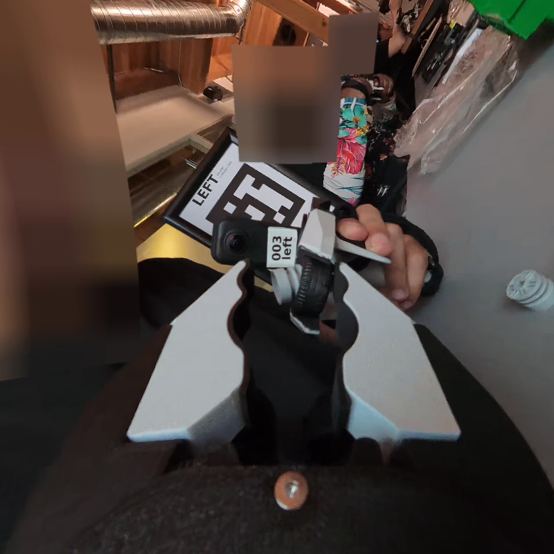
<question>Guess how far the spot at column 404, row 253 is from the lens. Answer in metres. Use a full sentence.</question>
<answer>From the viewpoint of this photo, the spot at column 404, row 253 is 0.217 m away.</answer>
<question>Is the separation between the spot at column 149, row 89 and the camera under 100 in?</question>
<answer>no</answer>
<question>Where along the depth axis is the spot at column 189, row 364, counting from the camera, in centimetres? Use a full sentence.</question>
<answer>The spot at column 189, row 364 has a depth from the camera of 7.9 cm.</answer>
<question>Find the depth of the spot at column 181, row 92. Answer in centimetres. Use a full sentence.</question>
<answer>Along the camera's viewing axis, the spot at column 181, row 92 is 382.6 cm out.</answer>
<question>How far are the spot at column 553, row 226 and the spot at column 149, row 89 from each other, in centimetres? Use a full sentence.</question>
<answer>A string stretched from the spot at column 553, row 226 to the spot at column 149, row 89 would measure 434.5 cm.</answer>
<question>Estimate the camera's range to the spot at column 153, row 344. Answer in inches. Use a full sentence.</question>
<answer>The spot at column 153, row 344 has a depth from the camera of 3.4 in.</answer>
